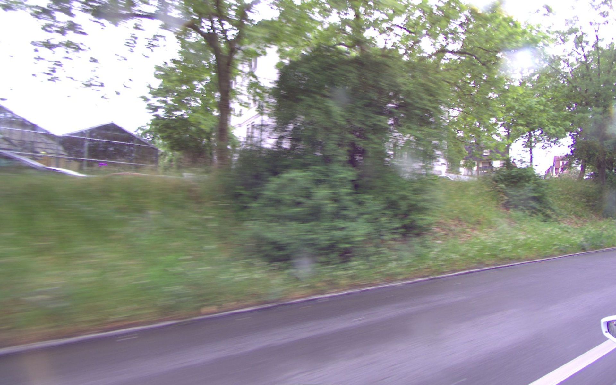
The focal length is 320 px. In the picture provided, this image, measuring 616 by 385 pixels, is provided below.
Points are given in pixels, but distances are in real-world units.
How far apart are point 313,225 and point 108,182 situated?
4869 mm

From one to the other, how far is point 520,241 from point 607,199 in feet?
48.5

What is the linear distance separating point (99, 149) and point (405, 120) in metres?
33.4

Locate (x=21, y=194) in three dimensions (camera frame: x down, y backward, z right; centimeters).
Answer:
(0, -634, -579)

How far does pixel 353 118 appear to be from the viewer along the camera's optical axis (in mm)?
7593

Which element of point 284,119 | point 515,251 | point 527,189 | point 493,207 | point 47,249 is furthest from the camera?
point 527,189

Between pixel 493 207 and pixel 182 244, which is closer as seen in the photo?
pixel 182 244

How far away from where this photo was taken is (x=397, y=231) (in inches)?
331

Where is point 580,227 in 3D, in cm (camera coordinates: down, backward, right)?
(138, -1362, 1165)

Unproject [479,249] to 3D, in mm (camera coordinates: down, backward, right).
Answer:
(1430, -8639, 4613)

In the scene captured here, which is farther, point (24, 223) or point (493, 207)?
point (493, 207)

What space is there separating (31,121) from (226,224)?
874 inches

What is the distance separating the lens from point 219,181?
28.8 ft

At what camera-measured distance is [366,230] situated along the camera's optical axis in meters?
6.93

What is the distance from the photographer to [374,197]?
7.48 metres

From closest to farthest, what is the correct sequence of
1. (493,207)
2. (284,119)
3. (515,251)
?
(284,119) → (515,251) → (493,207)

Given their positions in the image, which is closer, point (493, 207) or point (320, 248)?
point (320, 248)

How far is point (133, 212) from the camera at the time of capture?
6929 mm

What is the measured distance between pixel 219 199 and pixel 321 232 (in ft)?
11.1

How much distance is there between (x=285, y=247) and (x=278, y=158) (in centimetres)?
319

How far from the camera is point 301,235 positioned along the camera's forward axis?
6.00 m

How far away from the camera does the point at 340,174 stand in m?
6.86

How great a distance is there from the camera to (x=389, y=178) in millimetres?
7215
